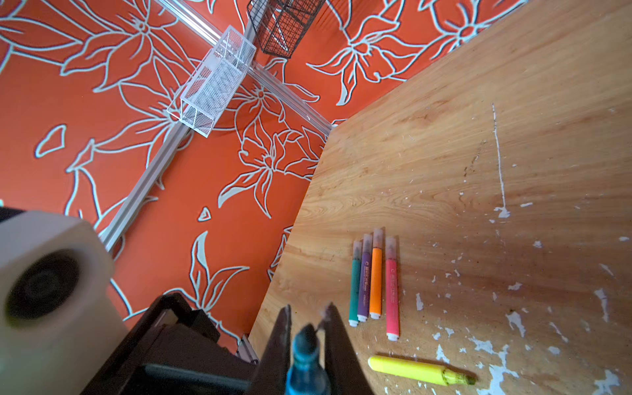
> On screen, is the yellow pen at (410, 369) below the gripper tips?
yes
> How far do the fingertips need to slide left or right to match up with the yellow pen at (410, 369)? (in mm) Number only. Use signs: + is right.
116
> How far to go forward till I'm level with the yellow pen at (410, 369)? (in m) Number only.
0.074
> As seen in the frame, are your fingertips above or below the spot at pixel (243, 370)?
above
